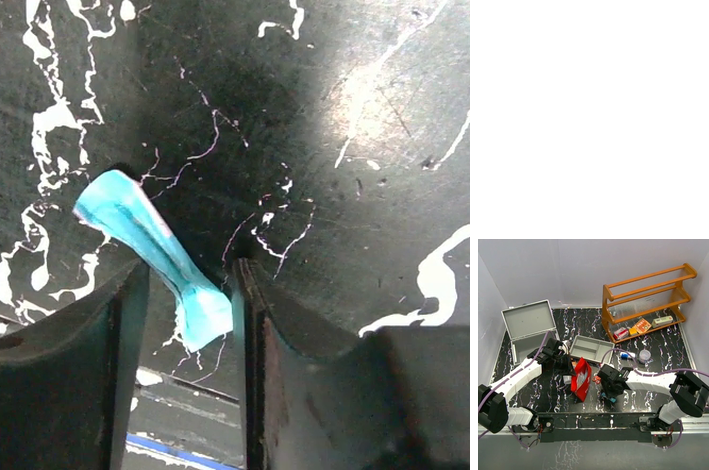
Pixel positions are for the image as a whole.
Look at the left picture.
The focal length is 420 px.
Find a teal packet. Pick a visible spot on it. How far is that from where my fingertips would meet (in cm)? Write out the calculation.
Where the fingertips would meet: pixel (189, 265), depth ≈ 14.9 cm
Teal packet: pixel (150, 242), depth ≈ 14.3 cm
Ahead = object depth − fingertip depth = 14.3 − 14.9 = -0.6 cm
Right of the fingertips ≈ -1.3 cm
Down from the fingertips ≈ -0.9 cm
Total distance = √(ahead² + right² + down²) = √((-0.6)² + (-1.3)² + (-0.9)²) = 1.7 cm
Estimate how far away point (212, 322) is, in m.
0.156
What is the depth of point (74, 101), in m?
0.122
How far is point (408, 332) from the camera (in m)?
0.034
